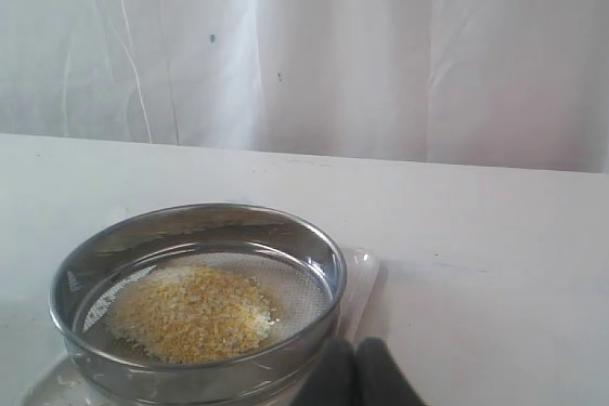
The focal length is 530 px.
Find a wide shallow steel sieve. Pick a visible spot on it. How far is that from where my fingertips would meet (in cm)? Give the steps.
Where the fingertips would meet: pixel (352, 388), depth ≈ 12.0 cm
Wide shallow steel sieve: pixel (268, 246), depth ≈ 46.8 cm
Forward = object depth - fingertip depth = 46.8 - 12.0 = 34.8 cm
Right of the fingertips ≈ -6.9 cm
Down from the fingertips ≈ -2.7 cm
Total distance = sqrt(forward^2 + right^2 + down^2) = sqrt(34.8^2 + (-6.9)^2 + (-2.7)^2) = 35.6 cm
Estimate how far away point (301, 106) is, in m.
0.770
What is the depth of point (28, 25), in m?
0.832
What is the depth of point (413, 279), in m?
0.469
